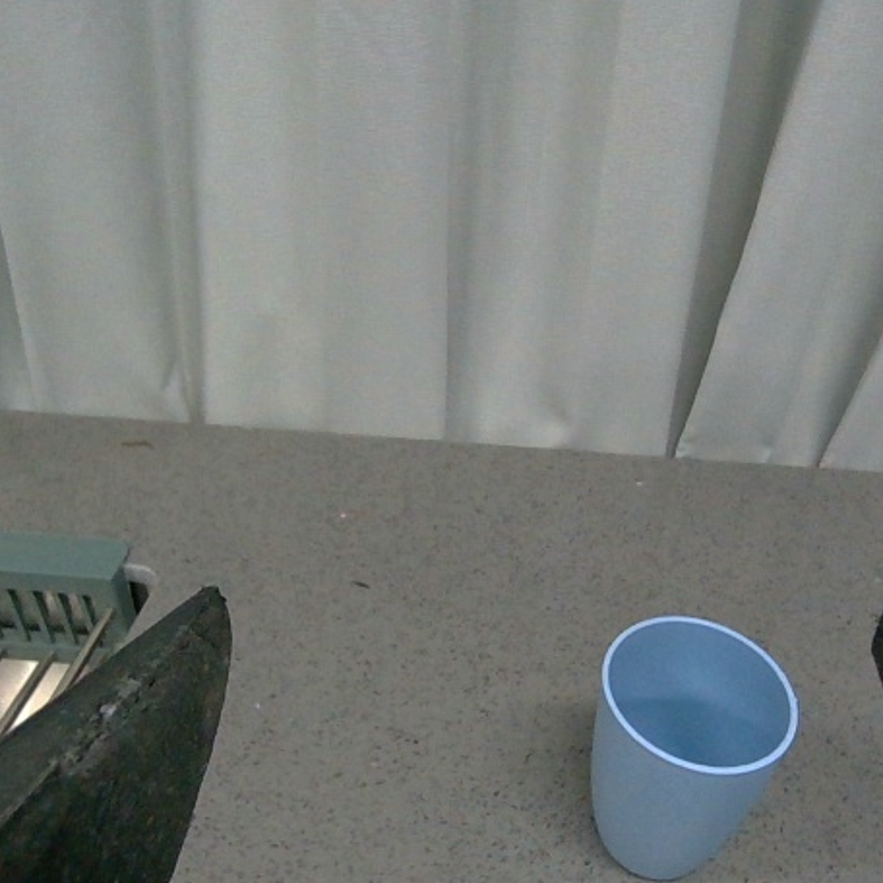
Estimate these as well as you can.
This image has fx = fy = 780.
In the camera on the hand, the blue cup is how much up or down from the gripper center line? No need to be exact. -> You need 21cm down.
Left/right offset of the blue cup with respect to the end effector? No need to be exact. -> That's 10cm right.
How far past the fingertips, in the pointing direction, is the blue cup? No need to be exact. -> Still 18cm.
